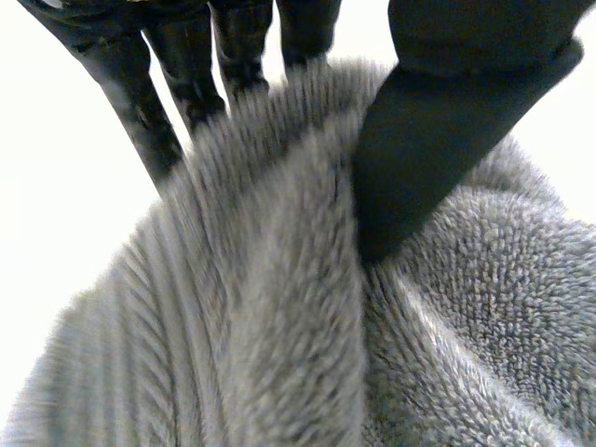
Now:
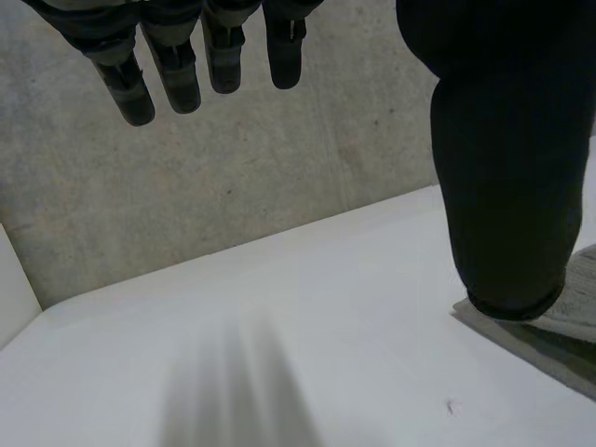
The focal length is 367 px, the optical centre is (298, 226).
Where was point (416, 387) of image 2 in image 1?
out of view
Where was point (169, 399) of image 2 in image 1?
out of view
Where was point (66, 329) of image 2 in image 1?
out of view
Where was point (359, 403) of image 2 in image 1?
out of view
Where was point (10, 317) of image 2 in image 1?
out of view
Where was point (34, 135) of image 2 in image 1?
out of view
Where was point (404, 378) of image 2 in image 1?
out of view
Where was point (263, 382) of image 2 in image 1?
out of view
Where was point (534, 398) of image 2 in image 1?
out of view
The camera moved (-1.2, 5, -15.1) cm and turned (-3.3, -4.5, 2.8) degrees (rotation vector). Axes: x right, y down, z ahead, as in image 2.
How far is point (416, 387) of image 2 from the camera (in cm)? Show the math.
In image 1: out of view, so can't triangulate
Depth by eye ≈ 22.3 cm
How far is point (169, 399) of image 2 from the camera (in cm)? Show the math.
In image 1: out of view, so can't triangulate
Depth by eye ≈ 27.6 cm
